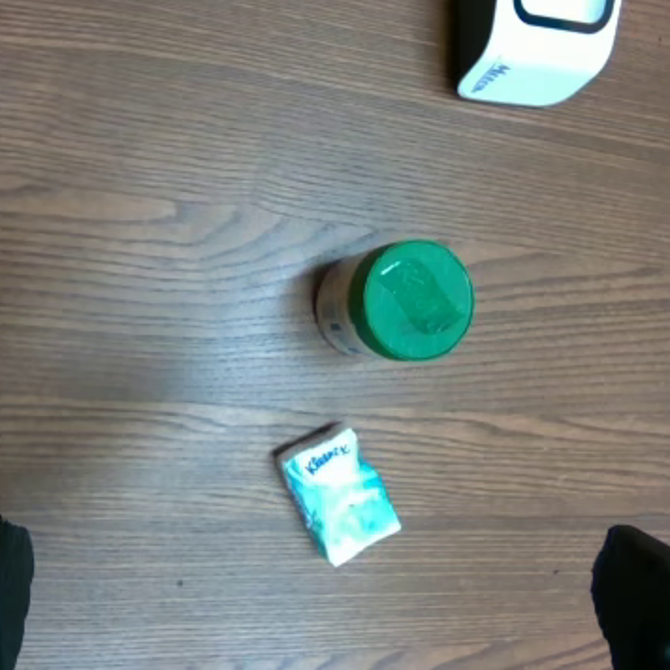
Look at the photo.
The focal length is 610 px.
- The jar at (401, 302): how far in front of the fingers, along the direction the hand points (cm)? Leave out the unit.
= 22.5
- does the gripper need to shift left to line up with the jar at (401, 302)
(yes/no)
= No
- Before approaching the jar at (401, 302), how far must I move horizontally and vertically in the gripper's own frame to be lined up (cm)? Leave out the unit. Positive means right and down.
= (5.1, 5.5)
